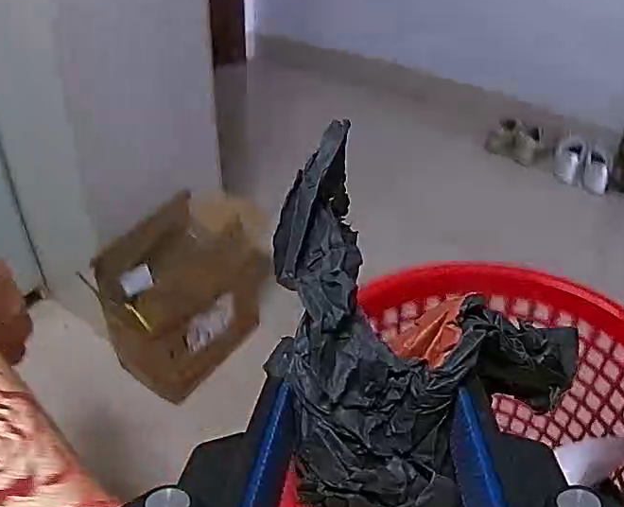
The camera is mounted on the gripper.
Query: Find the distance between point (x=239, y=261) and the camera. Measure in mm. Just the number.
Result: 1048
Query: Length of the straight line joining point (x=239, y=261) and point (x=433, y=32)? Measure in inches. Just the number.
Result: 49.7
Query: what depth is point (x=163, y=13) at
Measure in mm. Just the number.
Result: 861
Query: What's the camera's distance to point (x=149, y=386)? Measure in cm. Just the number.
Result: 105.0
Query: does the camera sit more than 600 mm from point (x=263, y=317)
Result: yep
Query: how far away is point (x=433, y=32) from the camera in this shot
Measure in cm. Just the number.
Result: 188.3
